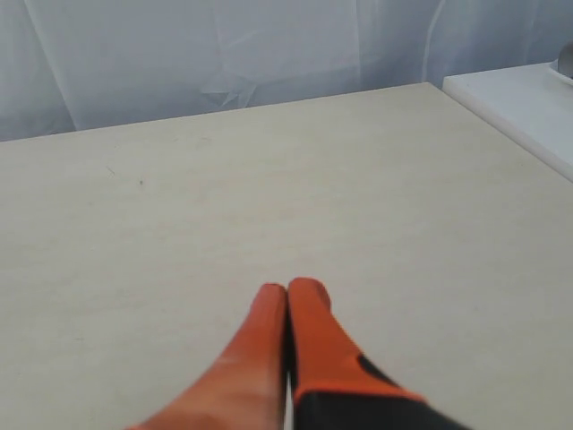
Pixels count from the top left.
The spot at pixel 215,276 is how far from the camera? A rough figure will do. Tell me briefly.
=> Looks like 15 inches.
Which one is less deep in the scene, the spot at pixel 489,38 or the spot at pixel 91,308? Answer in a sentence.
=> Pretty sure it's the spot at pixel 91,308.
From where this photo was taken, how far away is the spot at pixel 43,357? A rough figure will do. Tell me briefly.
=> Around 12 inches.
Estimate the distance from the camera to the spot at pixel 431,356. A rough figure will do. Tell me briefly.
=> Depth: 12 inches.
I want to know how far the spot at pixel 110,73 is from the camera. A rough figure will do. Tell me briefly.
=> Approximately 26 inches.
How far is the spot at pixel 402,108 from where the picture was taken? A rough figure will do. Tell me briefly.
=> Around 25 inches.
